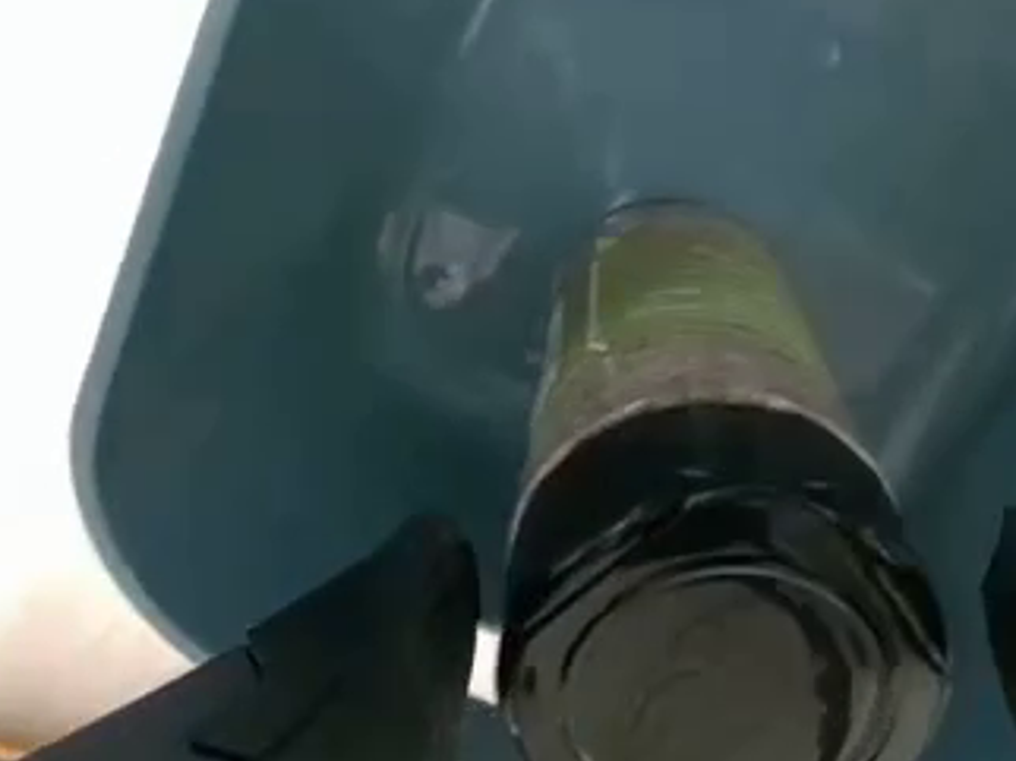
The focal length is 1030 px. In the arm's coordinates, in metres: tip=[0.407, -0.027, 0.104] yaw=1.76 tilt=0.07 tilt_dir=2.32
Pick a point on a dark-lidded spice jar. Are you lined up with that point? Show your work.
Dark-lidded spice jar: at (720, 629)
Where the gripper would land: (728, 563)
Offset right in the picture ≈ -0.003 m
Offset up in the picture ≈ 0.005 m (measured in the arm's xy plane; from this camera angle, the point appears below the landing spot)
Picture right, in the arm's axes = (cos(yaw), sin(yaw)) = (cos(1.76), sin(1.76)) = (-0.188, 0.982)
Picture up, in the arm's axes = (-sin(yaw), cos(yaw)) = (-0.982, -0.188)
Move = offset right * picture right + offset up * picture up = -0.003 * (-0.188, 0.982) + 0.005 * (-0.982, -0.188) = (-0.004, -0.004) m
Goal = tip + move = (0.407, -0.027) + (-0.004, -0.004) = (0.403, -0.031) m
Distance to move = sqrt((-0.004)^2 + (-0.004)^2) = 0.006 m
Lined up (within 0.02 m)? 0.006 < 0.02, so yes
